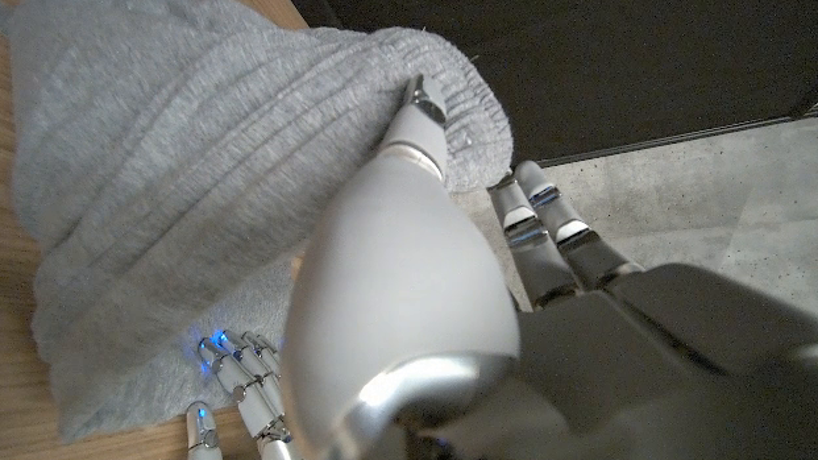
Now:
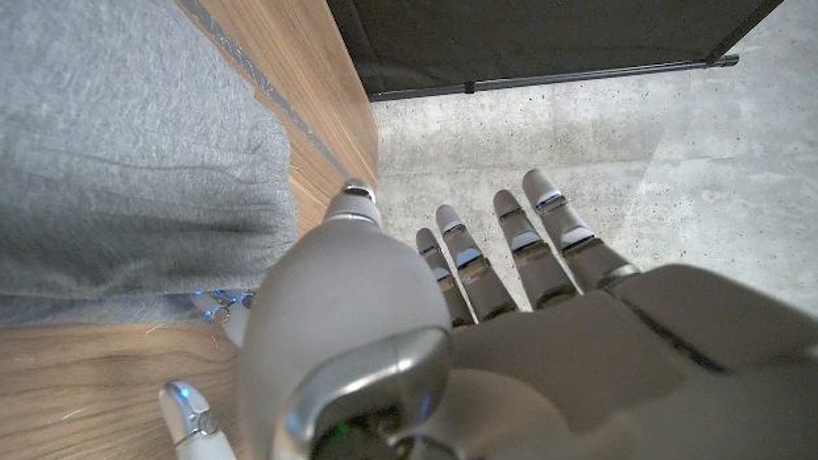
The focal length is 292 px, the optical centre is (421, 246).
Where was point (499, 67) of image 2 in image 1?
[542, 153]
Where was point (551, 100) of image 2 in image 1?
[605, 169]
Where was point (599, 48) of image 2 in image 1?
[646, 125]
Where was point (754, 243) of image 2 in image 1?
out of view
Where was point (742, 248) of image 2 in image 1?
out of view
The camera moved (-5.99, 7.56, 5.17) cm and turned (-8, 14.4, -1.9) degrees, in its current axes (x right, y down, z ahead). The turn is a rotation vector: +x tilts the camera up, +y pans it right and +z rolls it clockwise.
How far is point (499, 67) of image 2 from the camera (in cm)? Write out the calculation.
Same point in image 1: (542, 153)
Lens distortion: small, but non-square pixels can throw off triangulation
Depth ≈ 66.8 cm
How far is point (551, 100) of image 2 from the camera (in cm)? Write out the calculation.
Same point in image 1: (605, 169)
Lens distortion: small, but non-square pixels can throw off triangulation
Depth ≈ 80.4 cm
